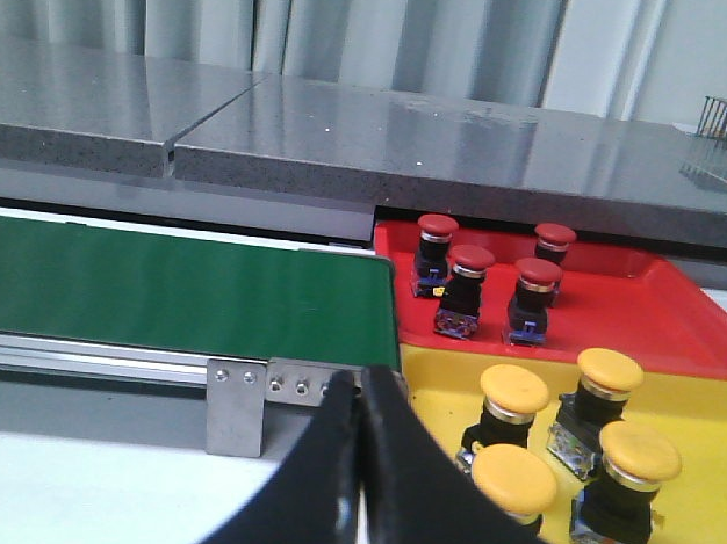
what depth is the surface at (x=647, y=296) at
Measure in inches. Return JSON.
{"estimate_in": 24.5}
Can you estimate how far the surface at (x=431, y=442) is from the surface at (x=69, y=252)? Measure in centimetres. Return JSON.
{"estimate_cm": 39.3}
